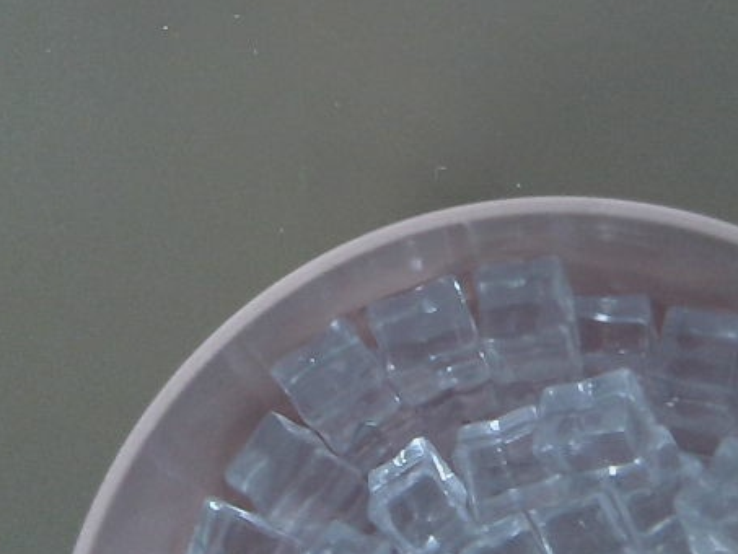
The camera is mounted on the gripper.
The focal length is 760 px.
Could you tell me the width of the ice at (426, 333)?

That'd be about 2.3 cm.

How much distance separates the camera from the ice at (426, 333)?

Around 18.4 cm.

